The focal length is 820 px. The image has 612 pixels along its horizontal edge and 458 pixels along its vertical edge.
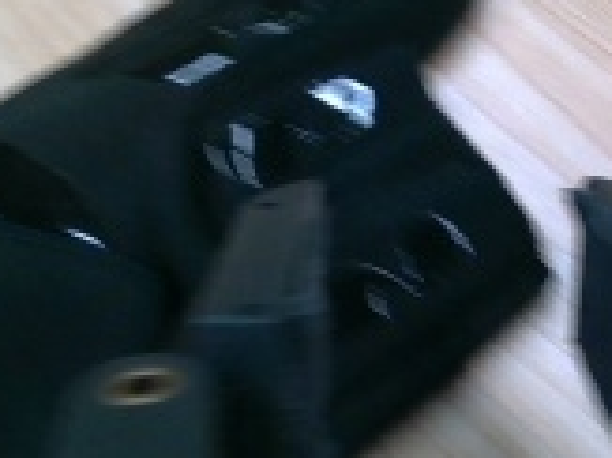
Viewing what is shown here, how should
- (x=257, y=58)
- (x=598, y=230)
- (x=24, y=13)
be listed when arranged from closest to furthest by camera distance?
(x=598, y=230), (x=257, y=58), (x=24, y=13)

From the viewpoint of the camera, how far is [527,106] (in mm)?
158

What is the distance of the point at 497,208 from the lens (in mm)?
138

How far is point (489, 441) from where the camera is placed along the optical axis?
131 millimetres

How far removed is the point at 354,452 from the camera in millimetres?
131

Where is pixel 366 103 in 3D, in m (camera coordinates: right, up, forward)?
(0.011, 0.023, 0.148)

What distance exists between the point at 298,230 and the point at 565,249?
7.4 cm

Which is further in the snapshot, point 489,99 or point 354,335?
point 489,99

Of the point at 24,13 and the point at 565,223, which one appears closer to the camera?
the point at 565,223

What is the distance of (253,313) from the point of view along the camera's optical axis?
0.071m

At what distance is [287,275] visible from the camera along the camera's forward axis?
7.8 cm

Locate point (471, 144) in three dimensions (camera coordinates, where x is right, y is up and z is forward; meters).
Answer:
(0.030, 0.015, 0.144)

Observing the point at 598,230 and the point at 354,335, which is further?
the point at 354,335

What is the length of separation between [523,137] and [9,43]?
0.367ft

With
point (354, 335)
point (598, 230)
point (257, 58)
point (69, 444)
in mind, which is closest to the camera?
point (69, 444)

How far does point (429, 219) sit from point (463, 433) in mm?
35

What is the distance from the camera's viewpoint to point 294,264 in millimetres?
80

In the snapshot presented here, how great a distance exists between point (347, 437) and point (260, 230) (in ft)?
0.178

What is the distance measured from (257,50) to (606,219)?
0.274 feet

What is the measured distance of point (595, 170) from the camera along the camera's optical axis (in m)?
0.150

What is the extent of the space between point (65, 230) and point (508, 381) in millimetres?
76

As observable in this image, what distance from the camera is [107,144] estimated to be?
140mm

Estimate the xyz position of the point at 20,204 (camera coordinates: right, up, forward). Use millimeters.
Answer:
(-46, 4, 137)
